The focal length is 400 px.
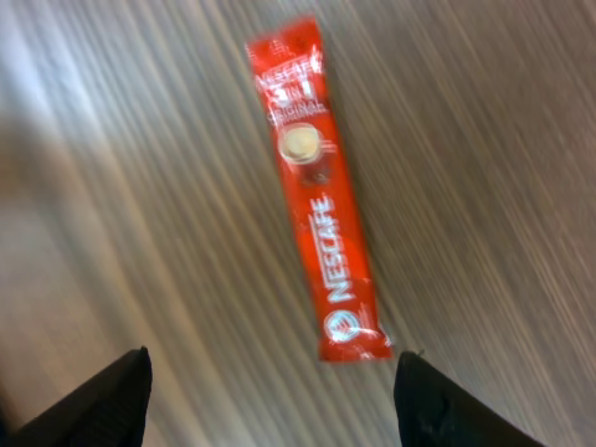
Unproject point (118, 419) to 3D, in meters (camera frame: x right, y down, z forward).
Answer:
(-0.035, 0.038, 0.075)

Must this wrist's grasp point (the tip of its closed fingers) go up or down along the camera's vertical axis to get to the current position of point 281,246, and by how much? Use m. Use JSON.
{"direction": "up", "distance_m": 0.024}

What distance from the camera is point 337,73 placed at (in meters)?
0.184

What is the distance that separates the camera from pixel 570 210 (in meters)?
0.181

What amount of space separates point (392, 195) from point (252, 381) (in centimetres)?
11.5

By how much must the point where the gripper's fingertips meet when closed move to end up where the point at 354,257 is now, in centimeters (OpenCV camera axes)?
(3.2, -1.9, 8.9)

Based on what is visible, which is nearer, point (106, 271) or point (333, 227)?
point (333, 227)

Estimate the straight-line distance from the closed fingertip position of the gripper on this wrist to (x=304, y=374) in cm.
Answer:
11.2

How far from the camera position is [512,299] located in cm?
18.7

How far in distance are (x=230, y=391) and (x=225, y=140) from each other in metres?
0.126

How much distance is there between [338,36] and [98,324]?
187 mm

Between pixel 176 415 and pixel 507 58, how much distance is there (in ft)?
0.763

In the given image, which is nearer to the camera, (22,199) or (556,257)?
(556,257)

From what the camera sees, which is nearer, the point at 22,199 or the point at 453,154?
the point at 453,154

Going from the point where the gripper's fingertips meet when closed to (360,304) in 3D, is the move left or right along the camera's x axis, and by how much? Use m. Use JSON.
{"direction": "right", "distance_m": 0.035}

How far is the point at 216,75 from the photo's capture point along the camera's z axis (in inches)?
7.45

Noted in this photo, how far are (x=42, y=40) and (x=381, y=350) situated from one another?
0.228 meters

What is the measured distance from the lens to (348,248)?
0.184 meters

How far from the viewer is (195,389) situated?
206 mm

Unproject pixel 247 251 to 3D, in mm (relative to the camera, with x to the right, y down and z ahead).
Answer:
(-25, 14, 196)

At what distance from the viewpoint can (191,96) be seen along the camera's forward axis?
0.628 feet

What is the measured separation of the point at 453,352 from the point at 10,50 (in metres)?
0.267

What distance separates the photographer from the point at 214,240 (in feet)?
0.647

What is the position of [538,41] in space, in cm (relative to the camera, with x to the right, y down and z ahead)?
(10.1, -7.7, 17.6)

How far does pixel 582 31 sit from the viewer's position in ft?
0.570
